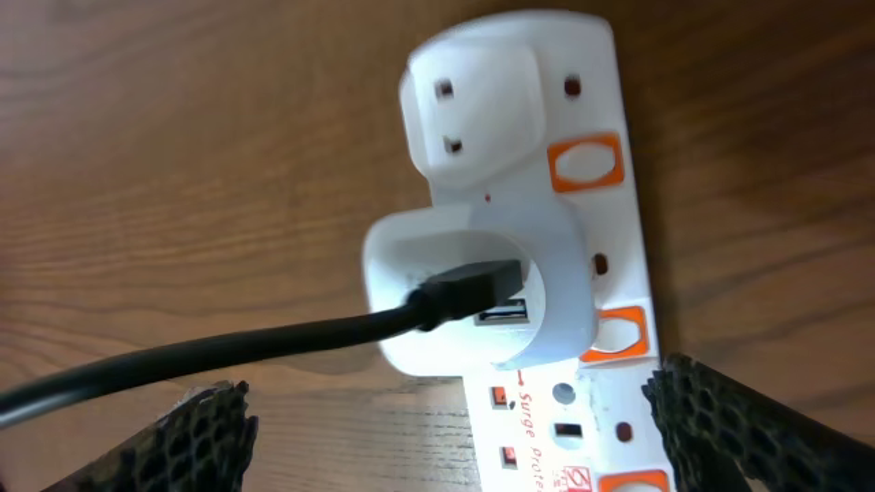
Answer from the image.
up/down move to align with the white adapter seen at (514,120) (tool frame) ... 1.9 inches up
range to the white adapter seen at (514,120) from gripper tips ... 3.4 inches
